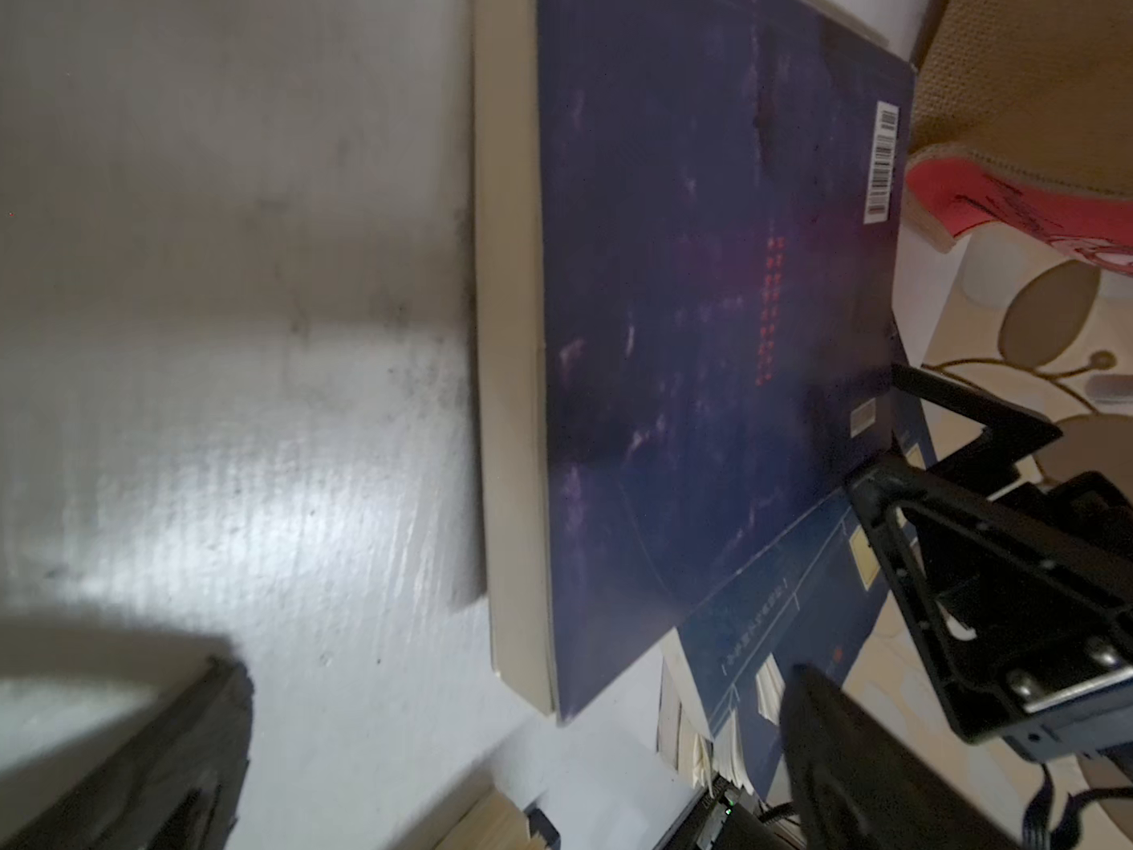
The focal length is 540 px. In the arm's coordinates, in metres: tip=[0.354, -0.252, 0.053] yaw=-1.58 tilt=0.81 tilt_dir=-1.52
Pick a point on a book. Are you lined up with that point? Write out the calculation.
Book: pixel (691, 121)
Spot straight below the gripper: (400, 587)
Gap right in the image ~ 0.068 m
Gap up in the image ~ 0.087 m
Image right, in the arm's axes = (cos(yaw), sin(yaw)) = (cos(-1.58), sin(-1.58)) = (-0.009, -1.000)
Image up, in the arm's axes = (-sin(yaw), cos(yaw)) = (1.000, -0.009)
Move = gap right * image right + gap up * image up = 0.068 * (-0.009, -1.000) + 0.087 * (1.000, -0.009) = (0.086, -0.069) m
New position = tip + move = (0.354, -0.252) + (0.086, -0.069) = (0.440, -0.321) m
Length of the move = sqrt(0.086**2 + (-0.069)**2) = 0.110 m
Lined up (within 0.02 m)? 0.110 >= 0.02, so no
